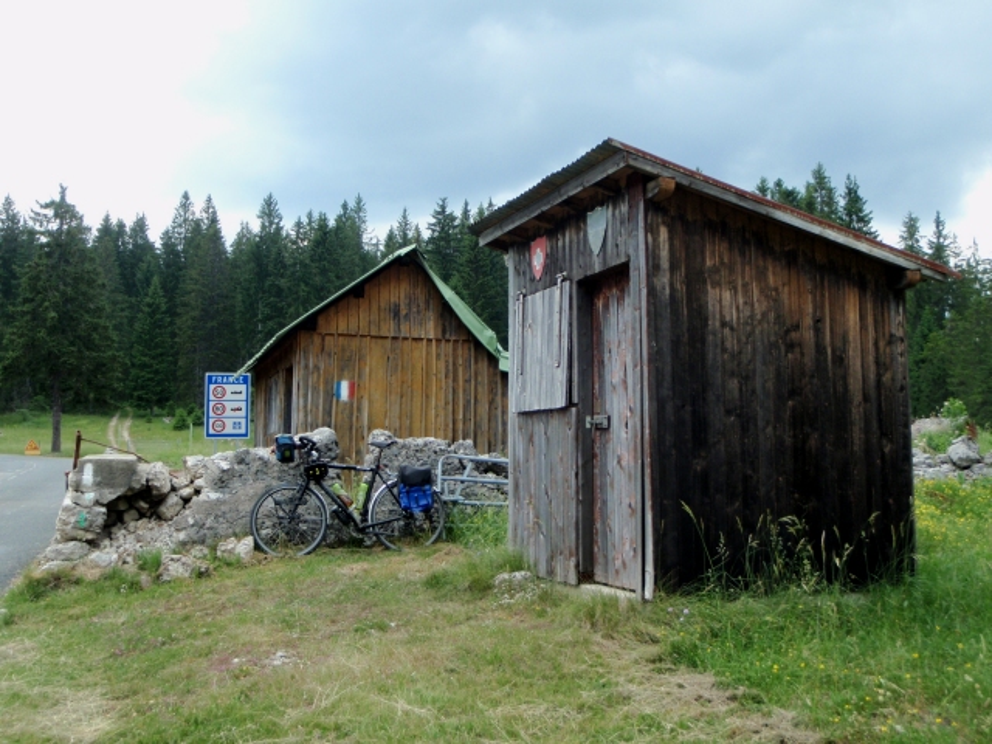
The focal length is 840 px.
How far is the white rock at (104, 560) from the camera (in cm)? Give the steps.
Edges: (86, 559), (119, 557)
True size ≈ 31.9 cm
Size in the image = √((119 - 86)² + (559 - 557)²) = 33 px
Depth = focal length × true size / size in the image = 840 × 31.9 / 33 = 812.0 cm
